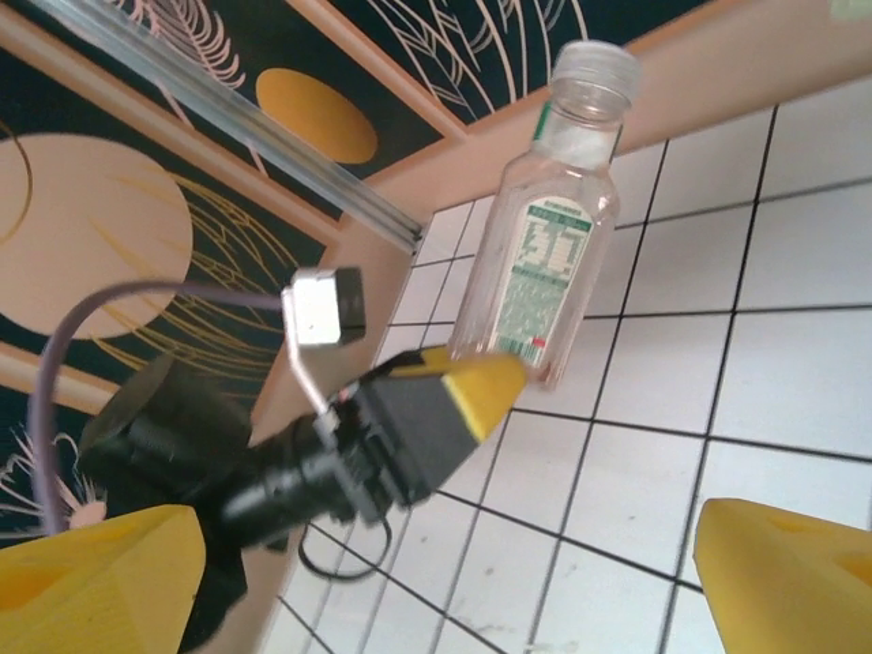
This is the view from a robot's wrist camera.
The gripper needs to line up with the pale cap @ (596, 68); what side-to-side move does that take, in m? No need to be exact. right: 0.07
In the direction the fingers point, how far is the pale cap @ (596, 68) ahead of the jaws, in m? No need to be exact. 0.20
Looking at the image, is the white-and-green label @ (538, 273) situated on the gripper's left or right? right
What forward advance puts the fingertips level with the white-and-green label @ (538, 273), in m? No need to be exact. 0.16
To point my fingers straight at the pale cap @ (596, 68), up or down in my image? up
